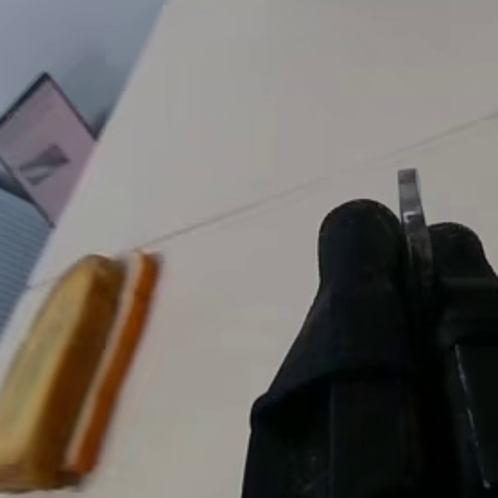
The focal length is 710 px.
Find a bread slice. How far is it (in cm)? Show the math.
Pixel: (25, 437)
Endpoints: (11, 492), (108, 261)
Span in pixels = sqrt((108 - 11)^2 + (492 - 261)^2) = 251 px
Actual span: about 14.0 cm
Distance = focal length * actual span / span in pixels = 710 * 14.0 / 251 = 39.6 cm
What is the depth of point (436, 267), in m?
0.084
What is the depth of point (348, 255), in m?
0.087
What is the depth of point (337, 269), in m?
0.084
